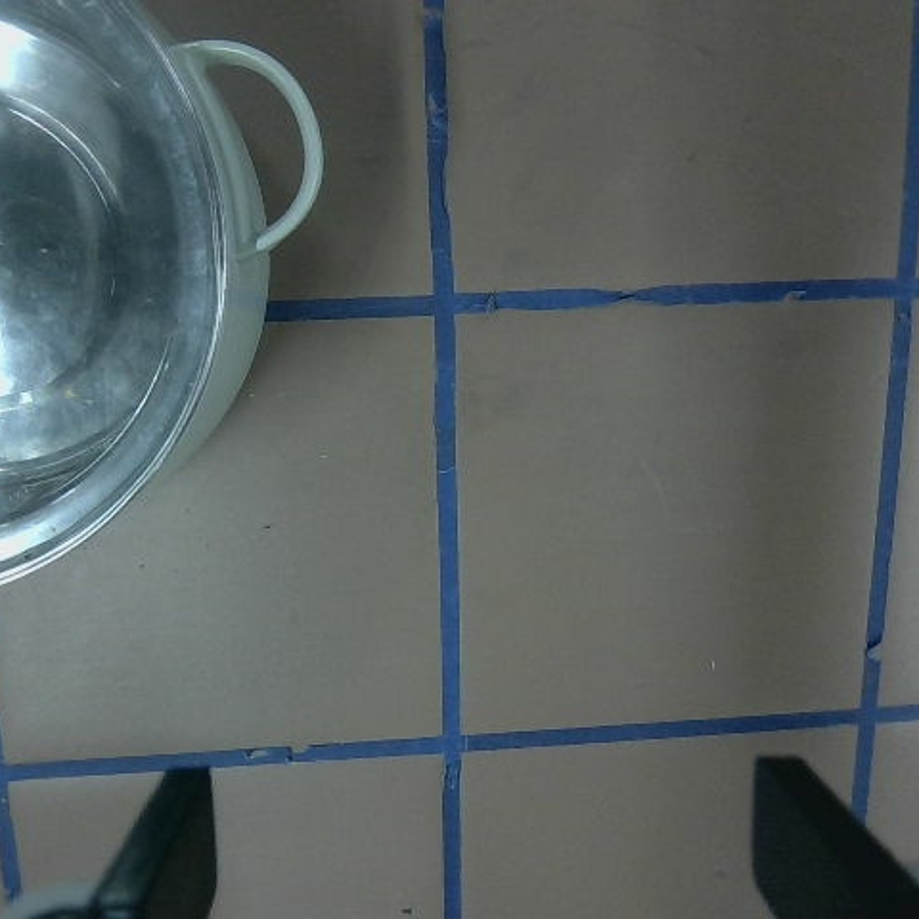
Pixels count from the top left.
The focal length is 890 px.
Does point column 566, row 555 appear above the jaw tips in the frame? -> yep
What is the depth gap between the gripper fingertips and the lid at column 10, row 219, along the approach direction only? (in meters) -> ~0.229 m
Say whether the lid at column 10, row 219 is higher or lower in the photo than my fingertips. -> higher
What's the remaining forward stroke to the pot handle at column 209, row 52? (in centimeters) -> ~16.7 cm
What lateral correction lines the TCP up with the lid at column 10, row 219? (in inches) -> left: 7.1 in
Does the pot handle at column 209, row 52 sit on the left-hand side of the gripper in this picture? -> yep
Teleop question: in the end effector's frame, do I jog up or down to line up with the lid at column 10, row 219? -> up
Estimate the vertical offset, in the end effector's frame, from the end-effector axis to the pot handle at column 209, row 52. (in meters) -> up: 0.181 m
